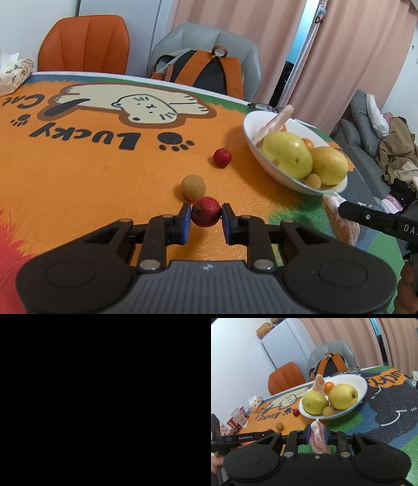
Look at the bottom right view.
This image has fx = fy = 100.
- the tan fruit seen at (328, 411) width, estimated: 27 mm
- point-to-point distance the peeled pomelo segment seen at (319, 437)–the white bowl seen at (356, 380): 227 mm
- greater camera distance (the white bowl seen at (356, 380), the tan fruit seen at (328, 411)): the white bowl
